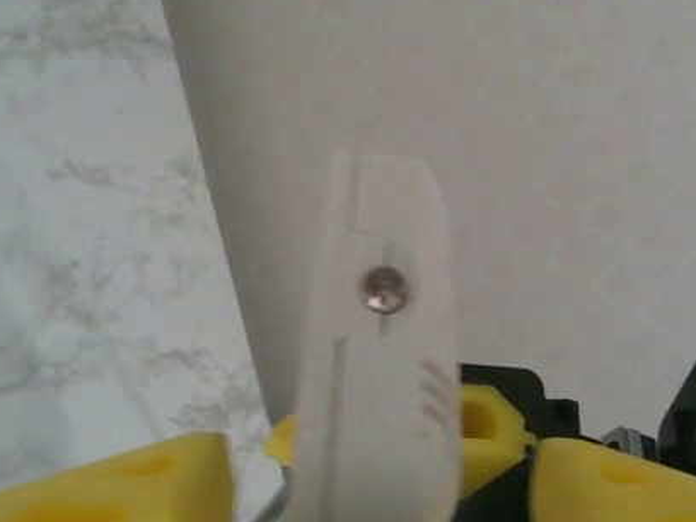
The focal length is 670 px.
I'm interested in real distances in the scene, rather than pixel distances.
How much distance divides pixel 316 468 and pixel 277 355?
2.348ft

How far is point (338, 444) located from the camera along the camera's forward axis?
2.81 inches

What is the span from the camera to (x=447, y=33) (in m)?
0.646

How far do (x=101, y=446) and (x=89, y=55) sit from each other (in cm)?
32.0

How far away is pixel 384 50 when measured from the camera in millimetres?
671

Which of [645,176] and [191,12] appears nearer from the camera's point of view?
[645,176]

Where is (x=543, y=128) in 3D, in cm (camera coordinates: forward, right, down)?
(62.9, 18.7, -12.6)

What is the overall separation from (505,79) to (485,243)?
6.32 inches

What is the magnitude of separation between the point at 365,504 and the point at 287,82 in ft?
2.241

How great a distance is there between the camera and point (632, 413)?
64.6 centimetres

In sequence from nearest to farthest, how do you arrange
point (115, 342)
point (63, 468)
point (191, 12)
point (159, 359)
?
1. point (63, 468)
2. point (115, 342)
3. point (159, 359)
4. point (191, 12)

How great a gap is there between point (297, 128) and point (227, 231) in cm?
14.5

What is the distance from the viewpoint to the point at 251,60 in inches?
28.56

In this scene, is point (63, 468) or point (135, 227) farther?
point (135, 227)

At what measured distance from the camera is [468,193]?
666mm

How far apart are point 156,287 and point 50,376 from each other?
13.6 cm

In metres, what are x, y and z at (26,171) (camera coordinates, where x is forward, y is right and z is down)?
(0.492, -0.232, -0.065)

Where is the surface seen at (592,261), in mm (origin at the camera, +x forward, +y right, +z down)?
(634, 237, 1)

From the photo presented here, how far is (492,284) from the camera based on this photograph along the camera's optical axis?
0.673 m

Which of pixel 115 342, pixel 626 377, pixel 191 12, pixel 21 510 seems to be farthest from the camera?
pixel 191 12

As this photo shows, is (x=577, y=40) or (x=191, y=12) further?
(x=191, y=12)

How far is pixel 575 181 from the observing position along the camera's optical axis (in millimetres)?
626

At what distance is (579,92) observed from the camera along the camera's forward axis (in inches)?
24.05
